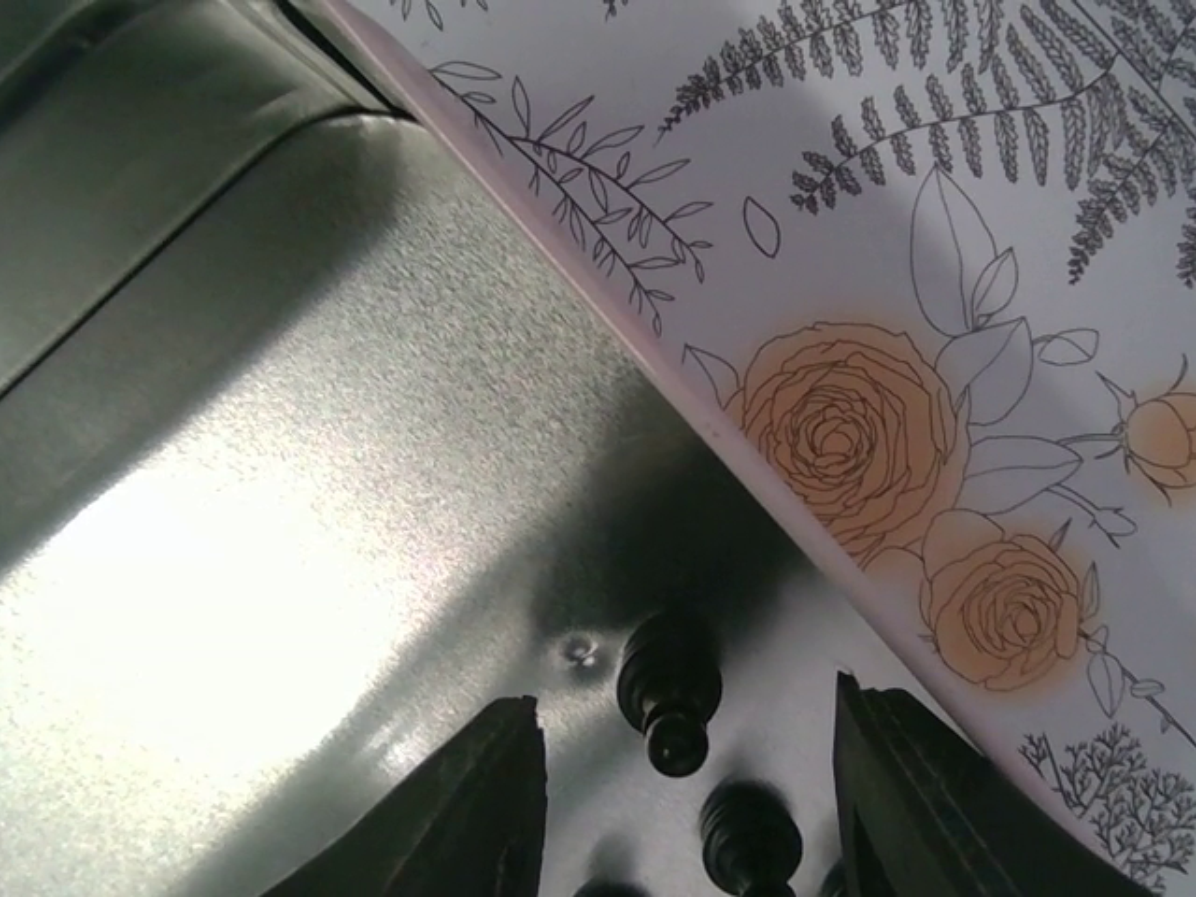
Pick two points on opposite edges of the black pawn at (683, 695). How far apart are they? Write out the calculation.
Actual size ~ 1.5 cm
Edge pixels: (617, 695), (720, 695)
Apparent size = 720 - 617 = 103 px
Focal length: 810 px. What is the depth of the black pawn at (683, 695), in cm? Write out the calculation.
Depth = focal length * actual size / apparent size = 810 * 1.5 / 103 = 11.8 cm
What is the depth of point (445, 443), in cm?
11.9
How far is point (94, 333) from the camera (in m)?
0.113
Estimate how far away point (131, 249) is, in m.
0.111
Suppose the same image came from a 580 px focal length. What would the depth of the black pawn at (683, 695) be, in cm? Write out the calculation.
Depth = focal length * actual size / apparent size = 580 * 1.5 / 103 = 8.4 cm
